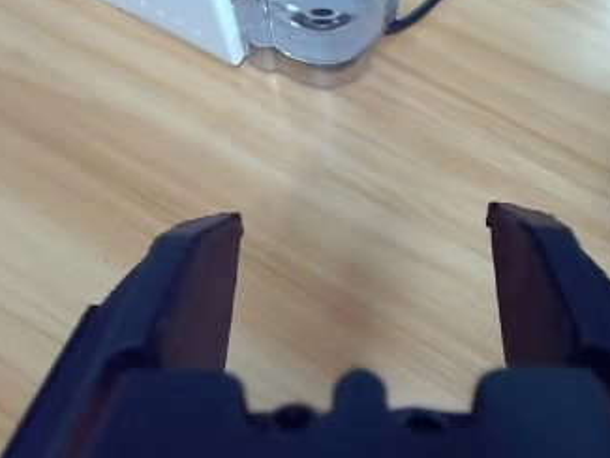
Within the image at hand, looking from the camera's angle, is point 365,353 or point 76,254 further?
point 76,254

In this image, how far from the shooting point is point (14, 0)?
360 millimetres

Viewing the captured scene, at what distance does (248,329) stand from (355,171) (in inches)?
4.18

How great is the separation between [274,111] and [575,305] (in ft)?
0.889

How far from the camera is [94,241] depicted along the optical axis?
0.317 metres

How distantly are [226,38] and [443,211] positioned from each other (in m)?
0.152

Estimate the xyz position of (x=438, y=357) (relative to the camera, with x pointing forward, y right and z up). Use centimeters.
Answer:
(28.9, 7.1, -6.8)

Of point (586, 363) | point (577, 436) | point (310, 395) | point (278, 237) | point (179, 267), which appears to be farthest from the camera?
point (278, 237)

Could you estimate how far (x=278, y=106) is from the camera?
13.09 inches

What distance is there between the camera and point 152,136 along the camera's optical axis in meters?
0.332

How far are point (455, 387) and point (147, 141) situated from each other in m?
0.219

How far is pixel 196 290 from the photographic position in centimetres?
9.8

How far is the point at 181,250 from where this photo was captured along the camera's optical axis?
3.90 inches

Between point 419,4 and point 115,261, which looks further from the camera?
point 419,4

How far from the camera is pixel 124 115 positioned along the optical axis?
33.6 centimetres

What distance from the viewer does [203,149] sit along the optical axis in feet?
1.076

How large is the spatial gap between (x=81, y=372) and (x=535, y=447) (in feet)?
0.188

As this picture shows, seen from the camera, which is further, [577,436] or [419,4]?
[419,4]

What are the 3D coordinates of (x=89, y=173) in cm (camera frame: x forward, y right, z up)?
(32.7, -12.0, 3.1)

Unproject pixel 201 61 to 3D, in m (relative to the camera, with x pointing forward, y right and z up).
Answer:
(0.343, -0.061, 0.100)

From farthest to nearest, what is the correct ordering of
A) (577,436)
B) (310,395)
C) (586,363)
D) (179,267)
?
(310,395) > (179,267) > (586,363) > (577,436)

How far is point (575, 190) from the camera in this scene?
309 mm

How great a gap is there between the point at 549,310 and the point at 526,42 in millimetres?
299
